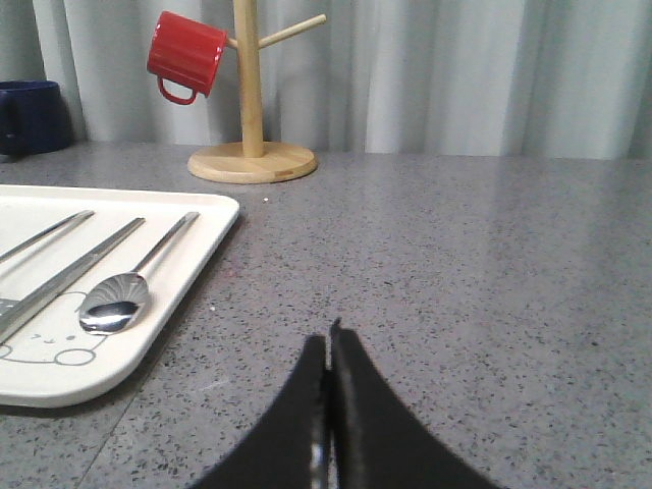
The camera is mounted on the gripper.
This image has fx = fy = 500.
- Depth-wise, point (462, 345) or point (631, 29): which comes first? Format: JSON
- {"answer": "point (462, 345)"}
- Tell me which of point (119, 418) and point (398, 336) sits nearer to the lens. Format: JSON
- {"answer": "point (119, 418)"}
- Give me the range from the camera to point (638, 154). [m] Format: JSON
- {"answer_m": 0.647}
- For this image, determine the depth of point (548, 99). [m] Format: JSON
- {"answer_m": 0.624}
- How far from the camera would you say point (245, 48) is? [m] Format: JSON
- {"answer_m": 0.543}
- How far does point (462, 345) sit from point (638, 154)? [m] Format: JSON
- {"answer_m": 0.517}
